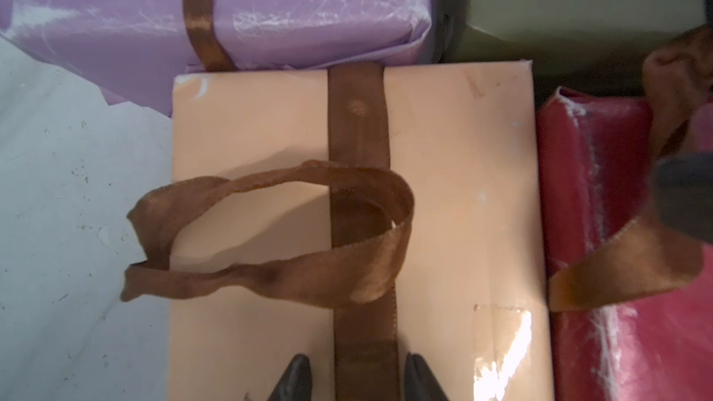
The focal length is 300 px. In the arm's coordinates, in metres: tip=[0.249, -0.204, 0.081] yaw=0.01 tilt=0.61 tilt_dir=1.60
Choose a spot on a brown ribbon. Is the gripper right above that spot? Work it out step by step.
Brown ribbon: pixel (646, 262)
Where the gripper would land: (363, 371)
Offset right in the picture ≈ 0.073 m
Offset up in the picture ≈ 0.032 m
Picture right, in the arm's axes = (cos(yaw), sin(yaw)) = (cos(0.01), sin(0.01)) = (1.000, 0.010)
Picture up, in the arm's axes = (-sin(yaw), cos(yaw)) = (-0.010, 1.000)
Move = offset right × picture right + offset up × picture up = 0.073 × (1.000, 0.010) + 0.032 × (-0.010, 1.000) = (0.073, 0.033) m
Goal = tip + move = (0.249, -0.204) + (0.073, 0.033) = (0.322, -0.171) m
Distance to move = √(0.073² + 0.033²) = 0.080 m
Lined up (within 0.02 m)? 0.080 ≥ 0.02, so no
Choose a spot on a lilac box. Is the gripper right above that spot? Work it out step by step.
Lilac box: pixel (89, 6)
Where the gripper would land: (363, 371)
Offset right in the picture ≈ -0.083 m
Offset up in the picture ≈ 0.105 m
Picture right, in the arm's axes = (cos(yaw), sin(yaw)) = (cos(0.01), sin(0.01)) = (1.000, 0.010)
Picture up, in the arm's axes = (-sin(yaw), cos(yaw)) = (-0.010, 1.000)
Move = offset right × picture right + offset up × picture up = -0.083 × (1.000, 0.010) + 0.105 × (-0.010, 1.000) = (-0.084, 0.104) m
Goal = tip + move = (0.249, -0.204) + (-0.084, 0.104) = (0.165, -0.100) m
Distance to move = √((-0.084)² + 0.104²) = 0.134 m
Lined up (within 0.02 m)? 0.134 ≥ 0.02, so no
